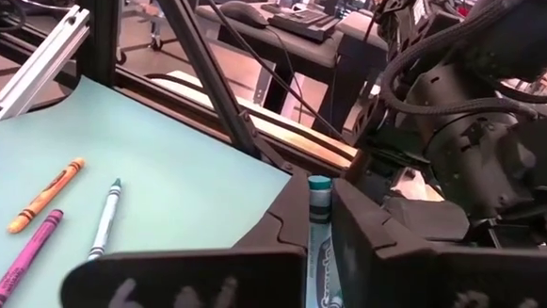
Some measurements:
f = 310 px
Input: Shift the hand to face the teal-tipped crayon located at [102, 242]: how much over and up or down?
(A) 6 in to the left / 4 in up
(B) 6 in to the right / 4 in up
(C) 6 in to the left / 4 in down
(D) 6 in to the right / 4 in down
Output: (C) 6 in to the left / 4 in down
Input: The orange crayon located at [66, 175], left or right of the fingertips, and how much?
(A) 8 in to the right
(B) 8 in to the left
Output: (B) 8 in to the left
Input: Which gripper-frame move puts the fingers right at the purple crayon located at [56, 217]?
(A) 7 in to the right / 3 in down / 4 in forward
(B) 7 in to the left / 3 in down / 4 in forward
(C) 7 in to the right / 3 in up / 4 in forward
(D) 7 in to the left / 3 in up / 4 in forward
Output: (B) 7 in to the left / 3 in down / 4 in forward
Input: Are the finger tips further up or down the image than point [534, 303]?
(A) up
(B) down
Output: (A) up
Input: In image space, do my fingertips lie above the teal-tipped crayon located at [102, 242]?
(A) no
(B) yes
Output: (B) yes
